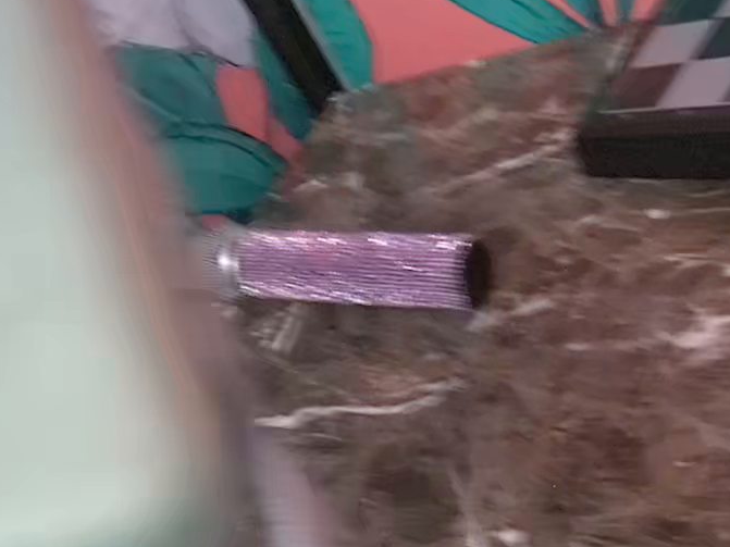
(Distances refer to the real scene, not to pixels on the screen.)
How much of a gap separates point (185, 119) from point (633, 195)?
15.54 inches

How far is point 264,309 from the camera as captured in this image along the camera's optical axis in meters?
0.52

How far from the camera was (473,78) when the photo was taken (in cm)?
57.8

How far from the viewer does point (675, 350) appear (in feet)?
1.00

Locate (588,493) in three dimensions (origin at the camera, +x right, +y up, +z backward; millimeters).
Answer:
(90, -82, -278)

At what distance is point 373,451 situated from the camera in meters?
0.36

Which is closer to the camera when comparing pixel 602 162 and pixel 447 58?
pixel 602 162

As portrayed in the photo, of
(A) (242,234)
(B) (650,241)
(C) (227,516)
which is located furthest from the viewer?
(A) (242,234)

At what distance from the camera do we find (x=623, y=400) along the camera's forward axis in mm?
300

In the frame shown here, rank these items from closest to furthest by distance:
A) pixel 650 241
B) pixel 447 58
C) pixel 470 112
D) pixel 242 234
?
pixel 650 241, pixel 242 234, pixel 470 112, pixel 447 58

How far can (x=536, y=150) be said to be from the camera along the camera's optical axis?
469mm

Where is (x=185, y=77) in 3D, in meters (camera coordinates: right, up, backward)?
(-0.143, 0.140, -0.655)

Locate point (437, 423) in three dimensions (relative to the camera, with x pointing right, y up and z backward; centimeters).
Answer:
(3.6, -6.9, -35.0)

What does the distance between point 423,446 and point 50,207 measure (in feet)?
0.88

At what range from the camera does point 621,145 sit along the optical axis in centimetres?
38.7

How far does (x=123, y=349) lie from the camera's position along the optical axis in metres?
0.09

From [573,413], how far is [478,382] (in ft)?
0.19

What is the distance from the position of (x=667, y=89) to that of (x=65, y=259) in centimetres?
35.4

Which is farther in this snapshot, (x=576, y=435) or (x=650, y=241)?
(x=650, y=241)

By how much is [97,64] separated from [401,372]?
28.5 cm

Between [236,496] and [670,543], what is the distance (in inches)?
8.17

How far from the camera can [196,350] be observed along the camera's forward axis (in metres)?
0.10

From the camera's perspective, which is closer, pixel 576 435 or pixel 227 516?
pixel 227 516
